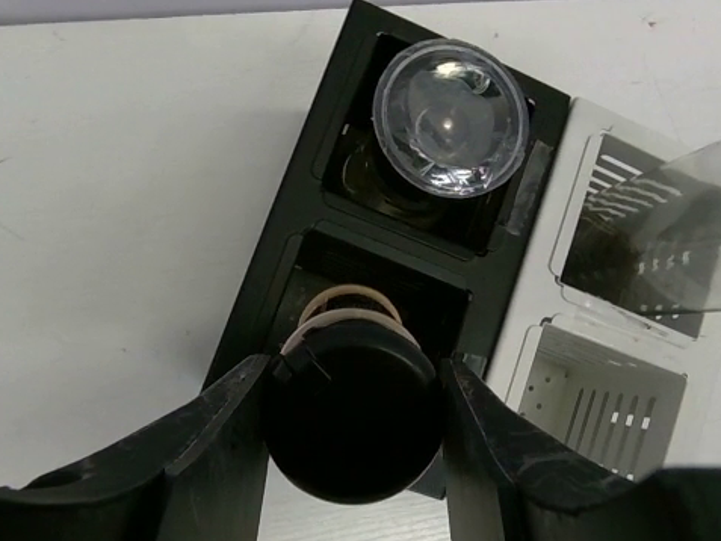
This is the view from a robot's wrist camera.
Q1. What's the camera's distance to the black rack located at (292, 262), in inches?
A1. 9.4 inches

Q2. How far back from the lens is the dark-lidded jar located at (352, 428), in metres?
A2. 0.128 metres

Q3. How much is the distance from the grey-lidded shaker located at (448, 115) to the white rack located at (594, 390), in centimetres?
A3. 19.1 centimetres

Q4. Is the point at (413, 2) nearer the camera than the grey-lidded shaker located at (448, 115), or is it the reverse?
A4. The grey-lidded shaker located at (448, 115)

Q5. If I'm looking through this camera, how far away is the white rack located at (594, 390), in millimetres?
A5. 330 millimetres

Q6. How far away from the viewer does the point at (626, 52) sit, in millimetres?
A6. 431 millimetres

